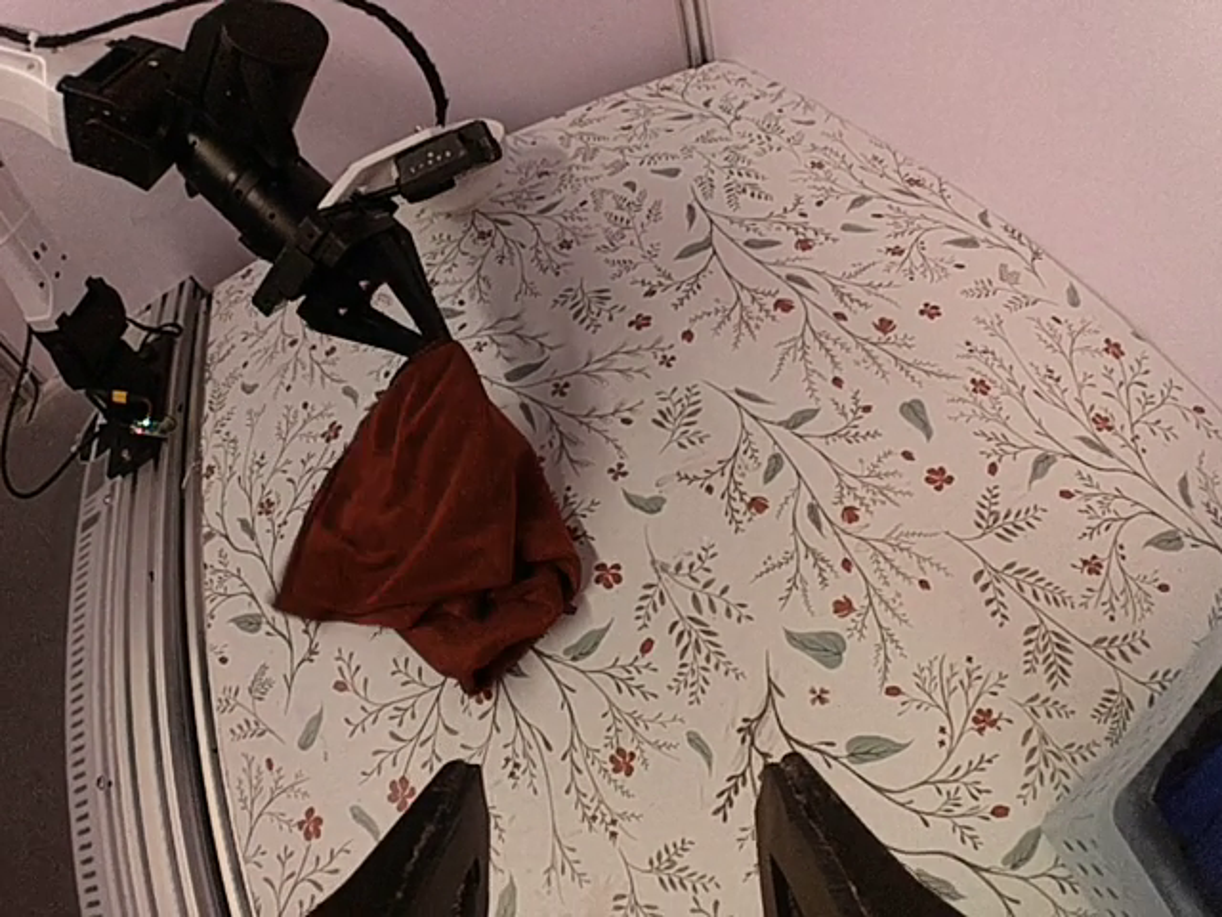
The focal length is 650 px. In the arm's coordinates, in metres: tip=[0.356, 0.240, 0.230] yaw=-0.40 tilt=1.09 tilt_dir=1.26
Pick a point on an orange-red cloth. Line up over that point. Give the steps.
Orange-red cloth: pixel (434, 539)
Spot straight below the gripper: (705, 840)
Error right in the picture ≈ -0.130 m
Error up in the picture ≈ 0.153 m
Picture right, in the arm's axes = (cos(yaw), sin(yaw)) = (cos(-0.40), sin(-0.40)) = (0.921, -0.389)
Picture up, in the arm's axes = (-sin(yaw), cos(yaw)) = (0.389, 0.921)
Move = error right × picture right + error up × picture up = -0.130 × (0.921, -0.389) + 0.153 × (0.389, 0.921) = (-0.060, 0.191) m
New position = tip + move = (0.356, 0.240) + (-0.060, 0.191) = (0.296, 0.431) m
Length of the move = √((-0.060)² + 0.191²) = 0.200 m
Lined up before moving (within 0.02 m)? 0.200 ≥ 0.02, so no
